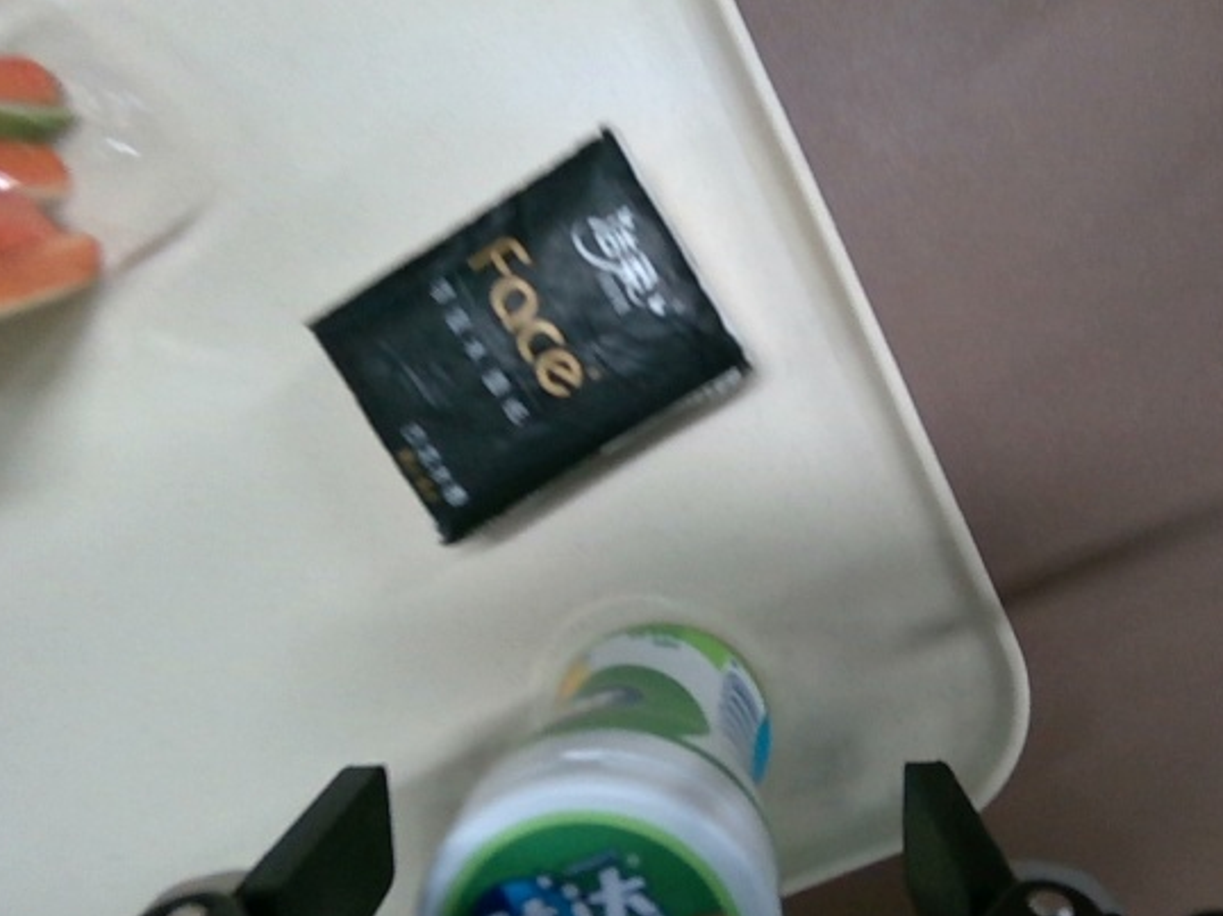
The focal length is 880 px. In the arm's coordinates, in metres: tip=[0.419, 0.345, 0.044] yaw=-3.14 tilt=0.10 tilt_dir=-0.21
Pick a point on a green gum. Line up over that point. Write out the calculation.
Green gum: at (612, 892)
Spot straight below the gripper: (655, 772)
Offset right in the picture ≈ 0.000 m
Offset up in the picture ≈ -0.002 m
Picture right, in the arm's axes = (cos(yaw), sin(yaw)) = (cos(-3.14), sin(-3.14)) = (-1.000, -0.002)
Picture up, in the arm's axes = (-sin(yaw), cos(yaw)) = (0.002, -1.000)
Move = offset right × picture right + offset up × picture up = 0.000 × (-1.000, -0.002) + (-0.002) × (0.002, -1.000) = (0.000, 0.002) m
Goal = tip + move = (0.419, 0.345) + (0.000, 0.002) = (0.419, 0.347) m
Distance to move = √(0.000² + 0.002²) = 0.002 m
Lined up to begin with (within 0.02 m)? 0.002 < 0.02, so yes
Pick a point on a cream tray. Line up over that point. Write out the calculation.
Cream tray: at (244, 610)
Spot straight below the gripper: (655, 772)
Offset right in the picture ≈ -0.108 m
Offset up in the picture ≈ 0.015 m
Picture right, in the arm's axes = (cos(yaw), sin(yaw)) = (cos(-3.14), sin(-3.14)) = (-1.000, -0.002)
Picture up, in the arm's axes = (-sin(yaw), cos(yaw)) = (0.002, -1.000)
Move = offset right × picture right + offset up × picture up = -0.108 × (-1.000, -0.002) + 0.015 × (0.002, -1.000) = (0.108, -0.015) m
Goal = tip + move = (0.419, 0.345) + (0.108, -0.015) = (0.527, 0.330) m
Distance to move = √(0.108² + (-0.015)²) = 0.109 m
Lined up to begin with (within 0.02 m)? 0.109 ≥ 0.02, so no
